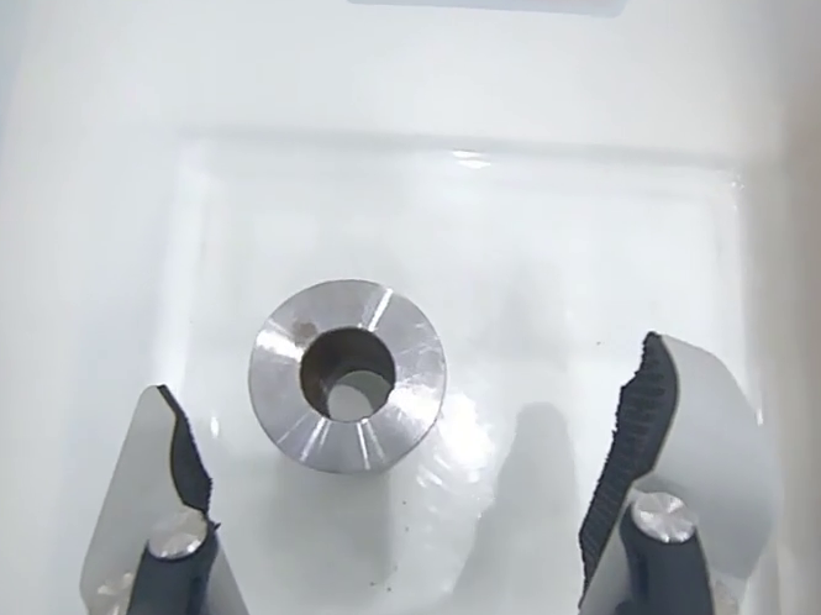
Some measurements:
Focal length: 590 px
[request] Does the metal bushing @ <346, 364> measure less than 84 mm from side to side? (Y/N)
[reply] Y
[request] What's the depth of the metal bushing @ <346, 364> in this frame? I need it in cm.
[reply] 12.5 cm from the camera.
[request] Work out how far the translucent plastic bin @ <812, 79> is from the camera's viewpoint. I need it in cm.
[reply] Roughly 14.0 cm.
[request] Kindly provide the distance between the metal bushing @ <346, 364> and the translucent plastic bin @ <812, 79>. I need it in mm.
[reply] I get 134 mm.
